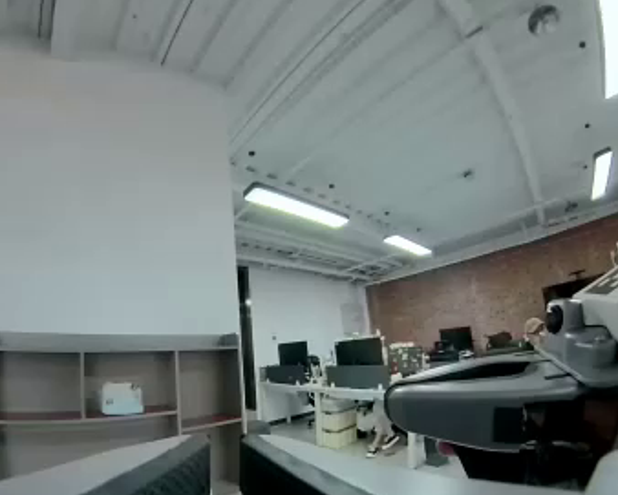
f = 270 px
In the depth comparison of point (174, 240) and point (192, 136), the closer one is point (174, 240).
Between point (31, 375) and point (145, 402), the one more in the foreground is point (31, 375).
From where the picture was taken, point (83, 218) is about 80.2 cm away.
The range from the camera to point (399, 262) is 532.7 cm.
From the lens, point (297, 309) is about 438.1 cm away.
